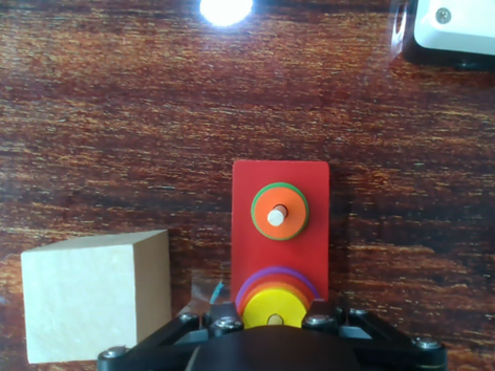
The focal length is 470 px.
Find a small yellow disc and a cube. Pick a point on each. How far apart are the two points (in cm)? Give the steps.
Small yellow disc: pixel (274, 301), depth ≈ 26.0 cm
Cube: pixel (97, 277), depth ≈ 24.2 cm
Gap in the image plane ≈ 9.1 cm
Depth gap = 26.0 − 24.2 = 1.8 cm
Straight-line distance = √(gap in the image plane² + depth gap²) = √(9.1² + 1.8²) = 9.3 cm
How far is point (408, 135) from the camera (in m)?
0.29
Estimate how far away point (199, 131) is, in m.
0.30
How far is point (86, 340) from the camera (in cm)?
24.3
